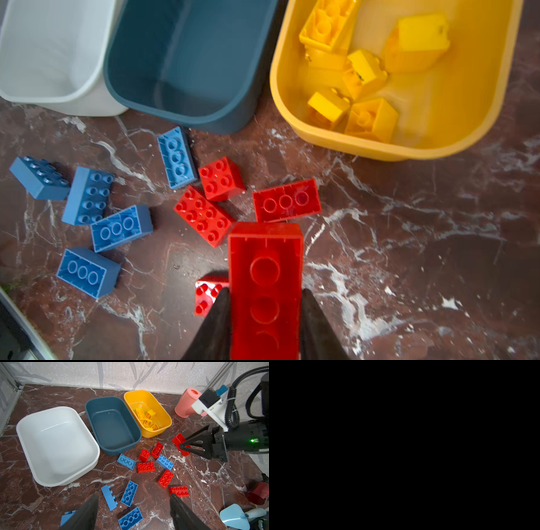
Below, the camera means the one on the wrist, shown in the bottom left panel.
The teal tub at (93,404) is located 40.8 cm from the end effector's fingertips.
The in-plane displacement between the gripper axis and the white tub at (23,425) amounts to 32.8 cm to the left and 1.1 cm up.
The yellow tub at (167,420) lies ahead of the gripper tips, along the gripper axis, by 38.8 cm.
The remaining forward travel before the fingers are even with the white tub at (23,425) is 21.8 cm.
